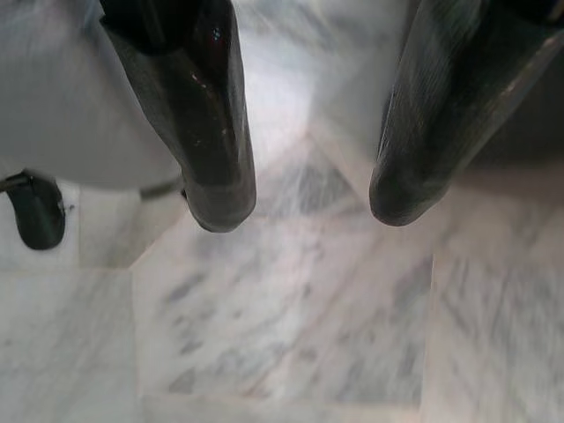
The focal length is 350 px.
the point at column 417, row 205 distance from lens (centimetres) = 8.9
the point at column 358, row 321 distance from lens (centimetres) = 63.4
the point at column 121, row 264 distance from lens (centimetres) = 58.4
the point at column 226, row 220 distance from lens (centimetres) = 9.1
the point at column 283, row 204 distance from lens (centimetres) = 62.6
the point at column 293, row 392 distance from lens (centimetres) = 61.4
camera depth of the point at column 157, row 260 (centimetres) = 59.2
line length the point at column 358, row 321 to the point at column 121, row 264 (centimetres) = 42.8
